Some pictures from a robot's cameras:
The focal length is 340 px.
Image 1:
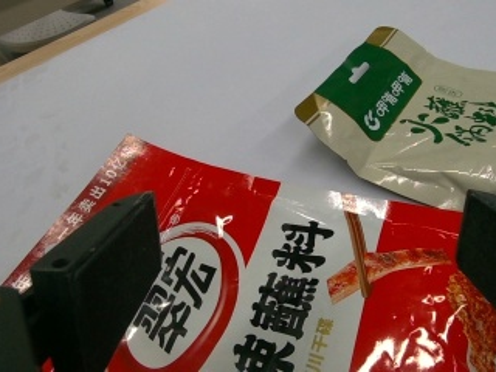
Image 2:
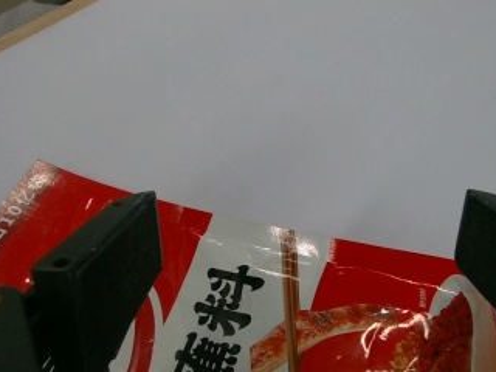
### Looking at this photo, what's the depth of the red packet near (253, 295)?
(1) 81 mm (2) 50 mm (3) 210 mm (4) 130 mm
(4) 130 mm

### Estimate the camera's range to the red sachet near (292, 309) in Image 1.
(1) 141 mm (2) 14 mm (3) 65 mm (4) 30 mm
(1) 141 mm

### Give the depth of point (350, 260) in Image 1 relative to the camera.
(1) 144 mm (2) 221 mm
(1) 144 mm

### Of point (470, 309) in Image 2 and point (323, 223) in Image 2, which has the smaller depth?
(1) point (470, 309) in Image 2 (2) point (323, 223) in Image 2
(1) point (470, 309) in Image 2

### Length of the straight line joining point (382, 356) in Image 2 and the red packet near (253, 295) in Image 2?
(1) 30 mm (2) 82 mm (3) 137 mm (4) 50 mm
(4) 50 mm

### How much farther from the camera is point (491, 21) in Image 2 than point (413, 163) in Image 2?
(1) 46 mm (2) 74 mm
(1) 46 mm

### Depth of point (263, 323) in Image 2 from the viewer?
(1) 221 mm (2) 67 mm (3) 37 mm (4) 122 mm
(4) 122 mm

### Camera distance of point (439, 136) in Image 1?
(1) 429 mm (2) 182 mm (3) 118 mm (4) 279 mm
(2) 182 mm

